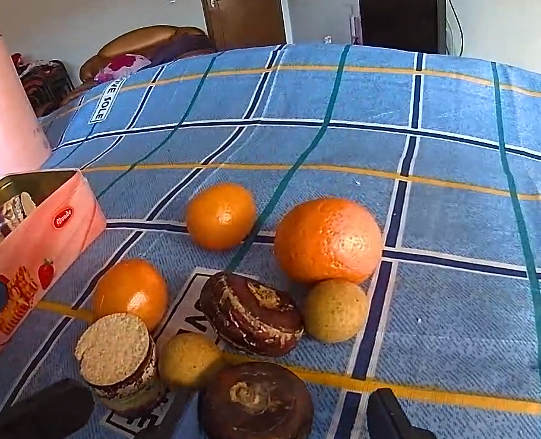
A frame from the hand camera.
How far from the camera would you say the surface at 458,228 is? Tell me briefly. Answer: About 7.4 in from the camera.
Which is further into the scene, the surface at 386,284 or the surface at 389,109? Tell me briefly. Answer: It would be the surface at 389,109.
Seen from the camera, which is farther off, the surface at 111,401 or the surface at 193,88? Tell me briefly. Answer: The surface at 193,88, I'd say.
